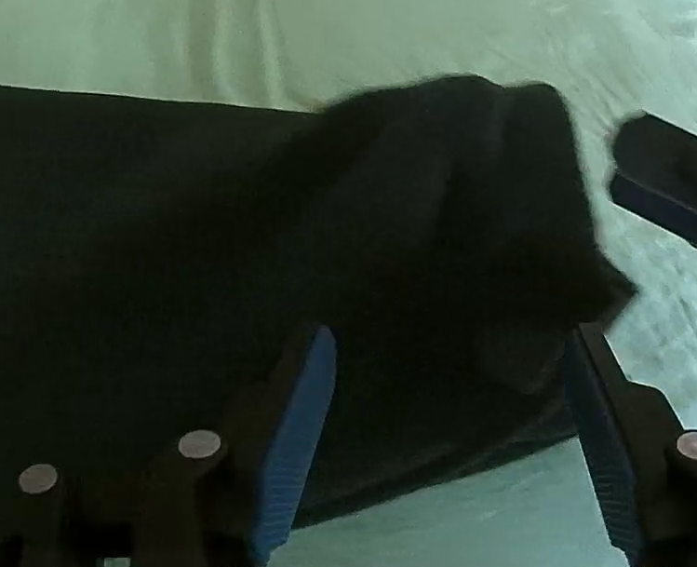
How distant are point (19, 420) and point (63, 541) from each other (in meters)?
0.118

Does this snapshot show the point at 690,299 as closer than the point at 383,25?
Yes

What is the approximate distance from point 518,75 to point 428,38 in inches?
2.58

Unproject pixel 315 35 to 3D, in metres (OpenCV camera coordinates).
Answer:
(-0.022, -0.140, 0.306)

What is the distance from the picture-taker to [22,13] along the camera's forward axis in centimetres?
24.9

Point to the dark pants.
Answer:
(163, 250)

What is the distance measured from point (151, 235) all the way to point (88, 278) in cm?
2.8

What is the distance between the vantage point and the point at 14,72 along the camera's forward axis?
0.774 ft

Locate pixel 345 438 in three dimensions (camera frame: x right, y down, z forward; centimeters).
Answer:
(-0.2, 5.2, 18.9)

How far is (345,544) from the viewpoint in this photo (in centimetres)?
19.3

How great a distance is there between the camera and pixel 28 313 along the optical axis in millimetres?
177

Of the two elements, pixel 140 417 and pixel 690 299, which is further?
pixel 690 299

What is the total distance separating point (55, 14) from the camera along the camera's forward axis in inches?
10.13

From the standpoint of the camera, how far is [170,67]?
27.3cm

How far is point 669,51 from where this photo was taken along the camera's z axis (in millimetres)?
445

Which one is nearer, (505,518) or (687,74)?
(505,518)

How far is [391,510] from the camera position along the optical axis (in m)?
0.201

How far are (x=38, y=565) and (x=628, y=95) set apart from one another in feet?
1.461
